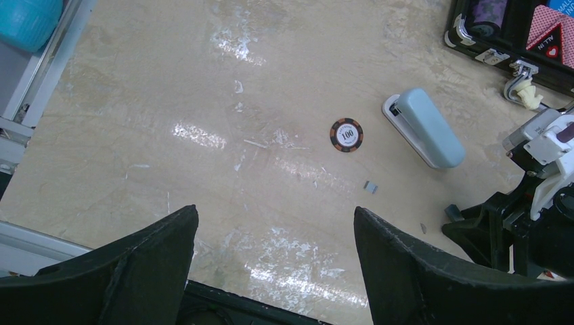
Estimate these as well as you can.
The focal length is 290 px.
What's the depth of the poker chip at (346, 135) in this frame? No need to be exact. Answer in a sentence.
=> The distance from the camera to the poker chip at (346, 135) is 34 cm.
Give the lateral move that would center the gripper on the poker chip at (346, 135). No need to be exact. Answer in a sentence.
=> The arm's lateral step to align the jaws with the poker chip at (346, 135) is 7 cm right.
